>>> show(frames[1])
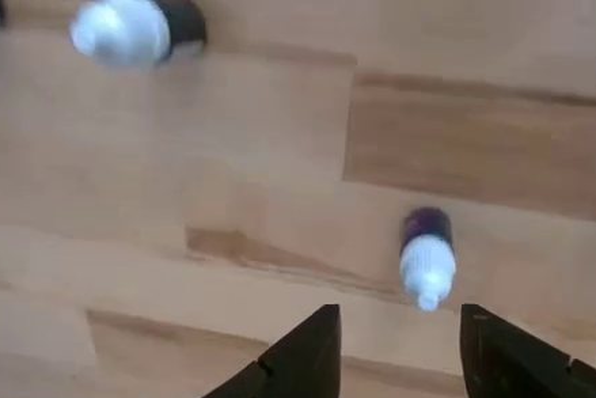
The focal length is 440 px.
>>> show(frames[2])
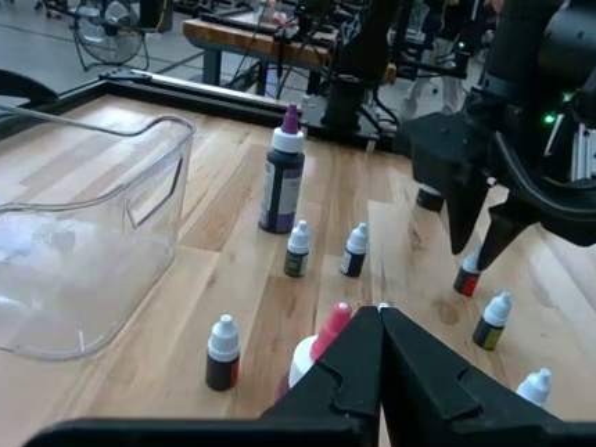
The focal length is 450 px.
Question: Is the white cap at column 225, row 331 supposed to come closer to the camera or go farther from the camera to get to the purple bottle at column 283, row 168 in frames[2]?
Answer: farther

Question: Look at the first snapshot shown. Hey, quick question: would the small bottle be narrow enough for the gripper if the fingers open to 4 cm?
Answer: yep

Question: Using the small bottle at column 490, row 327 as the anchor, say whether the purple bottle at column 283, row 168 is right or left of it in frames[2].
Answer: left

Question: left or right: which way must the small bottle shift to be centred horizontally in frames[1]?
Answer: left

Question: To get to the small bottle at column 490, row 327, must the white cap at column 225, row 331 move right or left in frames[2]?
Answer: right

